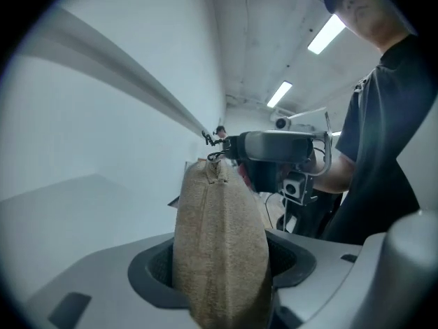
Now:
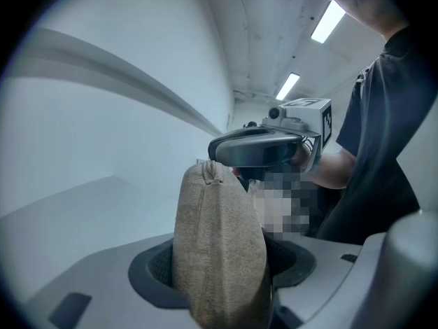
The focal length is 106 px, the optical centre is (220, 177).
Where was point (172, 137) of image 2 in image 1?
[162, 137]
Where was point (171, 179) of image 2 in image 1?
[159, 181]
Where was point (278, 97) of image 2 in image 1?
[269, 104]
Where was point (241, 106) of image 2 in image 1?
[232, 110]
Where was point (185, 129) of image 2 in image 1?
[175, 129]
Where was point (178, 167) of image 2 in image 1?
[166, 169]
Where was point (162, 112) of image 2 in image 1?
[154, 110]
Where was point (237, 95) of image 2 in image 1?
[229, 100]
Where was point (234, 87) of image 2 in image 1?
[227, 91]
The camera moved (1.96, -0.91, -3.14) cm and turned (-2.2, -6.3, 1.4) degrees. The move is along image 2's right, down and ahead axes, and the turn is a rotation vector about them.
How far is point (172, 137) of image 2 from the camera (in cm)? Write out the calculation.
Same point in image 1: (162, 137)
Lens distortion: too large to triangulate
Depth ≈ 125.2 cm
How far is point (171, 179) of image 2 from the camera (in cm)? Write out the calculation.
Same point in image 1: (159, 181)
Lens distortion: too large to triangulate
Depth ≈ 144.3 cm
